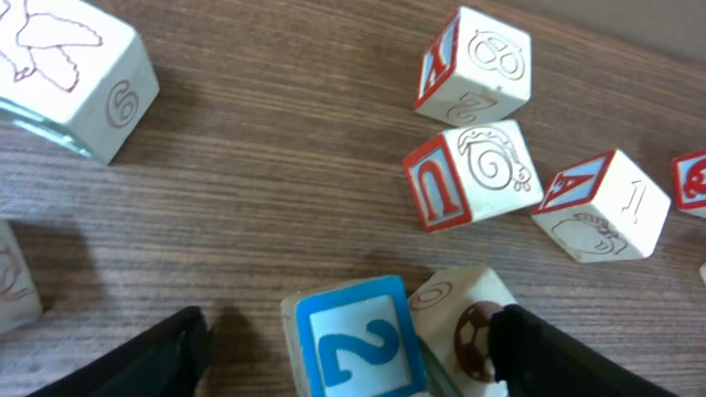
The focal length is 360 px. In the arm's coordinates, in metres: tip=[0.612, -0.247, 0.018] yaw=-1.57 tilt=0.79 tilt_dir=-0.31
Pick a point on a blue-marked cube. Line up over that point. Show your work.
Blue-marked cube: pixel (349, 326)
Going straight down, the gripper lands at: (349, 325)
Offset right in the image ≈ -0.002 m
Offset up in the image ≈ 0.001 m
Image right, in the arm's axes = (cos(yaw), sin(yaw)) = (cos(-1.57), sin(-1.57)) = (0.001, -1.000)
Image up, in the arm's axes = (-sin(yaw), cos(yaw)) = (1.000, 0.001)
Move = offset right * image right + offset up * image up = -0.002 * (0.001, -1.000) + 0.001 * (1.000, 0.001) = (0.001, 0.002) m
Goal = tip + move = (0.612, -0.247) + (0.001, 0.002) = (0.613, -0.245) m
Length of the move = sqrt(0.001^2 + 0.002^2) = 0.002 m
Lined up before moving (within 0.02 m)? 0.002 < 0.02, so yes
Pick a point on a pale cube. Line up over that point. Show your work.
Pale cube: pixel (601, 210)
Going straight down, the gripper lands at: (349, 325)
Offset right in the image ≈ 0.092 m
Offset up in the image ≈ 0.039 m
Image right, in the arm's axes = (cos(yaw), sin(yaw)) = (cos(-1.57), sin(-1.57)) = (0.001, -1.000)
Image up, in the arm's axes = (-sin(yaw), cos(yaw)) = (1.000, 0.001)
Move = offset right * image right + offset up * image up = 0.092 * (0.001, -1.000) + 0.039 * (1.000, 0.001) = (0.039, -0.092) m
Goal = tip + move = (0.612, -0.247) + (0.039, -0.092) = (0.651, -0.339) m
Length of the move = sqrt(0.039^2 + (-0.092)^2) = 0.100 m
Lined up before moving (within 0.02 m)? 0.100 >= 0.02, so no
